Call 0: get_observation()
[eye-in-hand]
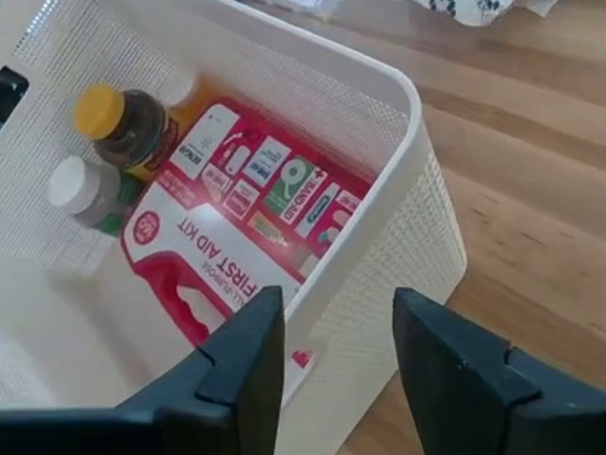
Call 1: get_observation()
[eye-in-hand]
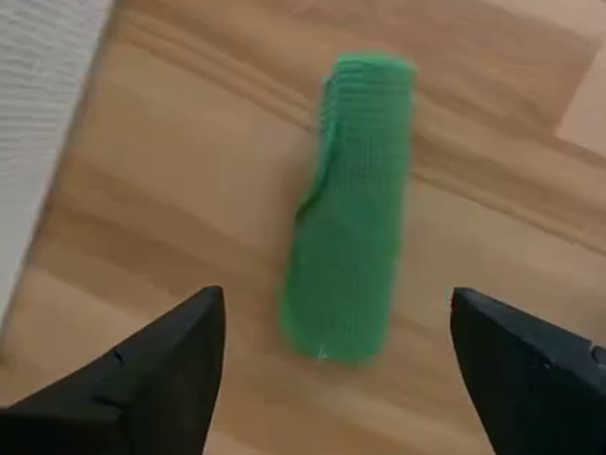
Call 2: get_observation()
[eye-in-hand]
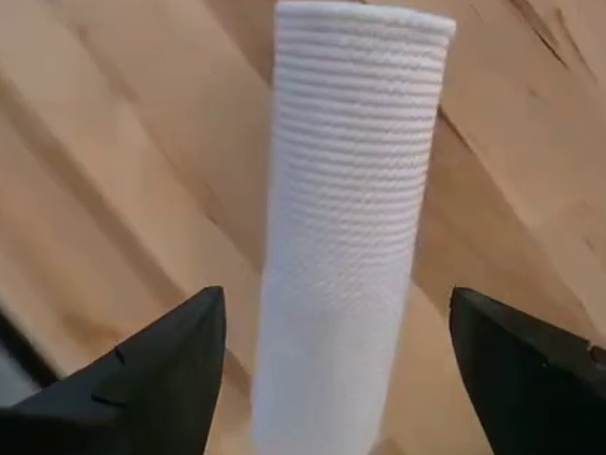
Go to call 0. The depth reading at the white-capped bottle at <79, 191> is 41.4 centimeters.
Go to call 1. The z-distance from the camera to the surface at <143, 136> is 18.9 centimeters.
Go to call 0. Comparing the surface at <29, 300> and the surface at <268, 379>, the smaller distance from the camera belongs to the surface at <268, 379>.
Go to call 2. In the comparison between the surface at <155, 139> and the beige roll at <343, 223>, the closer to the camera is the beige roll at <343, 223>.
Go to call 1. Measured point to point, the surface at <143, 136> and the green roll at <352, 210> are 9.1 centimeters apart.
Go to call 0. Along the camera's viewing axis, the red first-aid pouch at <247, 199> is 35.6 centimeters out.
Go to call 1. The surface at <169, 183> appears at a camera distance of 19.0 centimeters.
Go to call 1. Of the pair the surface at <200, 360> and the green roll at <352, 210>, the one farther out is the green roll at <352, 210>.
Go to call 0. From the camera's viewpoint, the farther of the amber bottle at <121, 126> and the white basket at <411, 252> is the amber bottle.
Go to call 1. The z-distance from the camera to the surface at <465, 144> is 16.7 centimeters.
